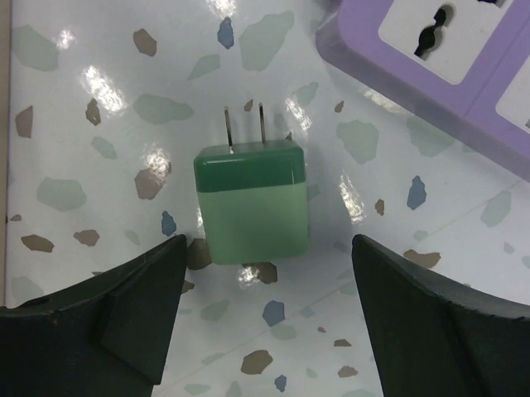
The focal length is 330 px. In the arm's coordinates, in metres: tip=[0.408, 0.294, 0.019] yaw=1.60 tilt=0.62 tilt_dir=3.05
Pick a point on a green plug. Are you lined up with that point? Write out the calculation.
Green plug: pixel (252, 198)
Going straight down, the gripper lands at: (268, 242)
Offset right in the picture ≈ -0.007 m
Offset up in the picture ≈ 0.027 m
Picture right, in the arm's axes = (cos(yaw), sin(yaw)) = (cos(1.60), sin(1.60)) = (-0.029, 1.000)
Picture up, in the arm's axes = (-sin(yaw), cos(yaw)) = (-1.000, -0.029)
Move = offset right × picture right + offset up × picture up = -0.007 × (-0.029, 1.000) + 0.027 × (-1.000, -0.029) = (-0.027, -0.008) m
Goal = tip + move = (0.408, 0.294) + (-0.027, -0.008) = (0.381, 0.286) m
Distance to move = √((-0.027)² + (-0.008)²) = 0.028 m
Lined up (within 0.02 m)? 0.028 ≥ 0.02, so no
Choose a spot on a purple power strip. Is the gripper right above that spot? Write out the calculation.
Purple power strip: pixel (447, 58)
Going straight down, the gripper lands at: (268, 242)
Offset right in the picture ≈ 0.057 m
Offset up in the picture ≈ 0.075 m
Picture right, in the arm's axes = (cos(yaw), sin(yaw)) = (cos(1.60), sin(1.60)) = (-0.029, 1.000)
Picture up, in the arm's axes = (-sin(yaw), cos(yaw)) = (-1.000, -0.029)
Move = offset right × picture right + offset up × picture up = 0.057 × (-0.029, 1.000) + 0.075 × (-1.000, -0.029) = (-0.077, 0.055) m
Goal = tip + move = (0.408, 0.294) + (-0.077, 0.055) = (0.331, 0.349) m
Distance to move = √((-0.077)² + 0.055²) = 0.095 m
Lined up (within 0.02 m)? 0.095 ≥ 0.02, so no
